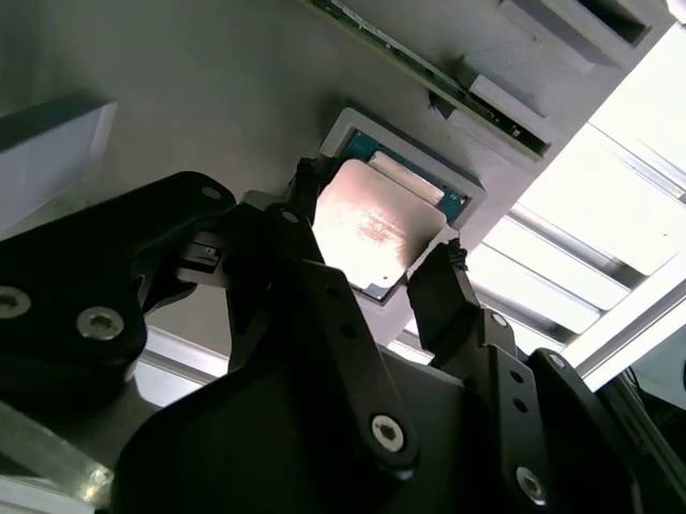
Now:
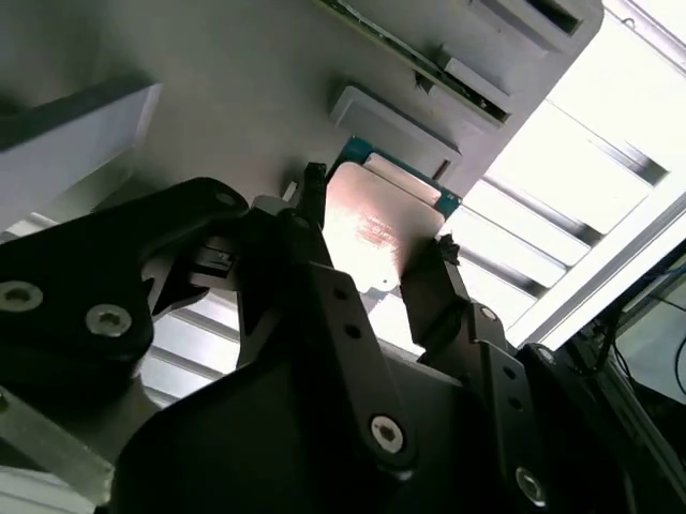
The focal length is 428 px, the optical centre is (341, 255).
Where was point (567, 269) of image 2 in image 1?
[602, 313]
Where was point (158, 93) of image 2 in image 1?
[111, 114]
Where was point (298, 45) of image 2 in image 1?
[284, 57]
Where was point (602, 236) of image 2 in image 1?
[645, 277]
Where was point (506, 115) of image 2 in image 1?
[545, 146]
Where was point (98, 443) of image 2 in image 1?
on the gripper
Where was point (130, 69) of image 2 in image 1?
[78, 86]
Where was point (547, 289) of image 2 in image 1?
[577, 335]
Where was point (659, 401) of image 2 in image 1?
[667, 409]
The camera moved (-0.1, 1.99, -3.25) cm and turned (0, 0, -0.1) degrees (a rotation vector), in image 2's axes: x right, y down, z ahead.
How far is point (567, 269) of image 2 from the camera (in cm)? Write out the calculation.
Same point in image 1: (602, 313)
Lens distortion: small
With the camera's turn undone = (602, 313) rotated by (0, 0, 0.1) degrees = (602, 313)
Shift in y = 313 − 269 = 44 px
Pixels from centre = 313 − 255 = 58 px
Depth = (focal length × move down − pixels from centre × move ahead) / shift = (428 × 1.99 − 58 × (-3.25)) / 44 = (851.72 − (-188.5)) / 44 = 1040.22 / 44 = 23.6 cm
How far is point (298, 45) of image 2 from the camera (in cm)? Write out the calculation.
Same point in image 1: (284, 57)
Lens distortion: small
With the camera's turn undone = (284, 57) rotated by (0, 0, 0.1) degrees = (284, 57)
Shift in x = 284 − 298 = -14 px
Pixels from centre = 284 − 341 = -57 px
Depth = (focal length × move right − pixels from centre × move ahead) / shift = (428 × (-0.1) − (-57) × (-3.25)) / (-14) = (-42.8 − 185.25) / (-14) = -228.05 / (-14) = 16.3 cm
